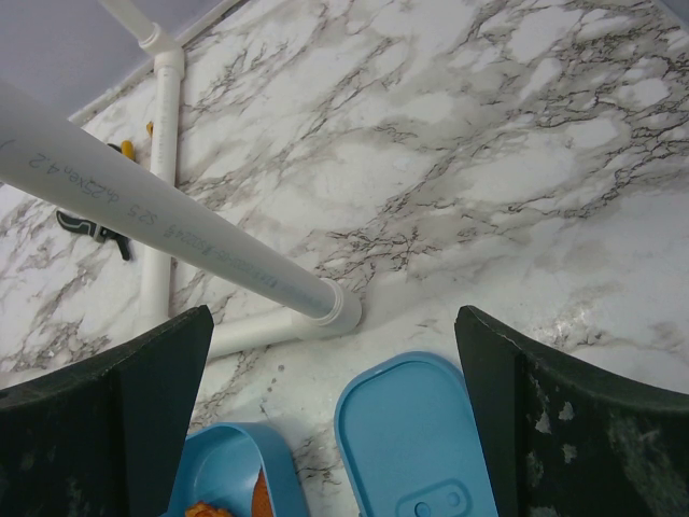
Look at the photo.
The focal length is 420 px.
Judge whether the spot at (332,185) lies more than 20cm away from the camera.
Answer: Yep
